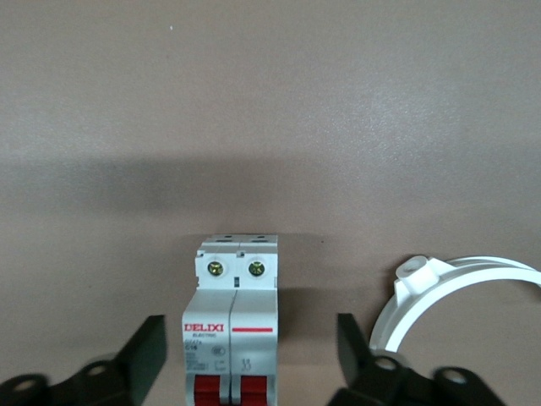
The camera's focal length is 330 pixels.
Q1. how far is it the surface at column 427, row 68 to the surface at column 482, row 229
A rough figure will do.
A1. 91 millimeters

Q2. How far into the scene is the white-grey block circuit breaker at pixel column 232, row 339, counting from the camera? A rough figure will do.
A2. 121 millimeters

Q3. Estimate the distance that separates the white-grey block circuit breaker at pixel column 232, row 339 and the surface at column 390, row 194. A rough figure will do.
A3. 109 millimeters

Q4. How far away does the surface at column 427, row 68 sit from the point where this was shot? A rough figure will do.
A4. 163 millimeters

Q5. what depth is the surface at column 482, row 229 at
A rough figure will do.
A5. 176 millimeters

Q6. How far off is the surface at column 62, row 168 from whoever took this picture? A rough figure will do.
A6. 174 millimeters

